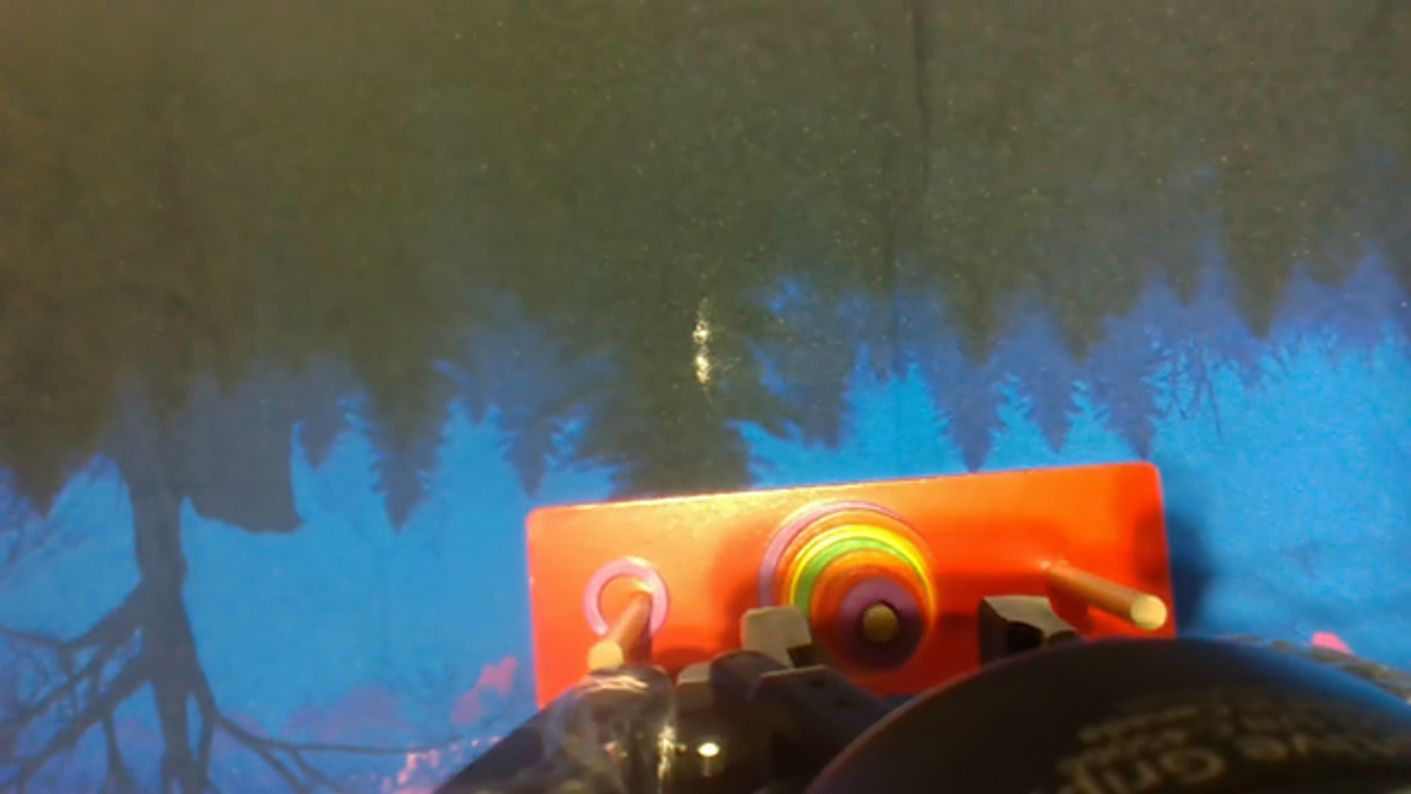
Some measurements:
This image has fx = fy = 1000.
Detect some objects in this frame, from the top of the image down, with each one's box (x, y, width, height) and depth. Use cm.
1. red wooden peg board: [527, 463, 644, 243], 28.3 cm
2. pink ring: [758, 501, 153, 106], 27.9 cm
3. pink ring: [582, 558, 86, 77], 28.1 cm

